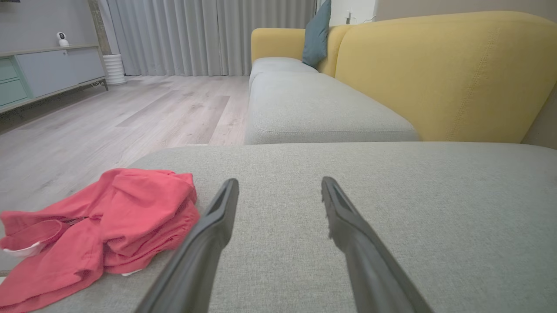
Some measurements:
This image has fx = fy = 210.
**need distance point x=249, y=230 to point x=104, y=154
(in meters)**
Somewhere around 1.312 meters.

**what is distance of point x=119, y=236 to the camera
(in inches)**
Somewhere near 7.5 inches.

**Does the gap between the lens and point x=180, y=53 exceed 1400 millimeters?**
yes

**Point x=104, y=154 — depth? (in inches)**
Approximately 45.6 inches.

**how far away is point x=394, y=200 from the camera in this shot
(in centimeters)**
Close to 29.1 centimeters.

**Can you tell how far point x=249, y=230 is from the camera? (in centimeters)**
Roughly 24.9 centimeters from the viewpoint.

